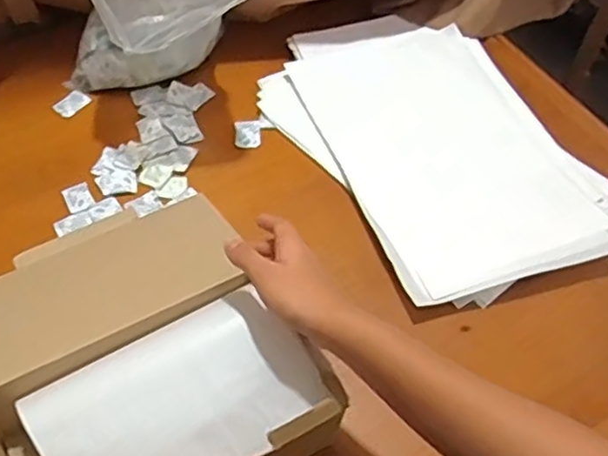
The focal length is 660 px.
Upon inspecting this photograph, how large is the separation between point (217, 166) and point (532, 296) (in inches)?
14.03

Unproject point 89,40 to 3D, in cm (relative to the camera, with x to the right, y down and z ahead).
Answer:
(-26.5, -23.0, 76.9)

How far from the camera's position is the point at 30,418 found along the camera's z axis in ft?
1.60

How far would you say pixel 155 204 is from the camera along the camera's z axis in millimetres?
714

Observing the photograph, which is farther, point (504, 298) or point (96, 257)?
point (504, 298)

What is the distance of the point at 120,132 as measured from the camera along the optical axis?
0.77 m

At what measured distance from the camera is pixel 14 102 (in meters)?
0.79

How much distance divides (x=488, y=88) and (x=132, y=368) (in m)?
0.56

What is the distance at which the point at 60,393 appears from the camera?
50.0 cm

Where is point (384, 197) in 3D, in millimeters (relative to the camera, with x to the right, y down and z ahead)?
(82, -34, 748)

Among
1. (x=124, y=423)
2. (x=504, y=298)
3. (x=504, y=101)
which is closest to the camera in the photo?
(x=124, y=423)

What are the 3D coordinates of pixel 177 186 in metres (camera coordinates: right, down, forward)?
(-0.146, -0.047, 0.729)

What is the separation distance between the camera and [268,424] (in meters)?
0.52

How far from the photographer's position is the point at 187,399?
51.8 cm

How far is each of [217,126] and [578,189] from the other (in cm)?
40.6

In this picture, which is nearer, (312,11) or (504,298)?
(504,298)

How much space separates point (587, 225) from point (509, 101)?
190 mm

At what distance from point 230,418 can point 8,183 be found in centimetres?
39.7

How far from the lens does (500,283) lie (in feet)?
2.29

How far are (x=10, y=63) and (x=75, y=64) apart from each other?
0.11 metres

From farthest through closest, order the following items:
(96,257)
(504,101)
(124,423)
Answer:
1. (504,101)
2. (96,257)
3. (124,423)

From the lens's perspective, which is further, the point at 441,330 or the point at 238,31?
the point at 238,31

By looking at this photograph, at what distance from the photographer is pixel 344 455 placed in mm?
587
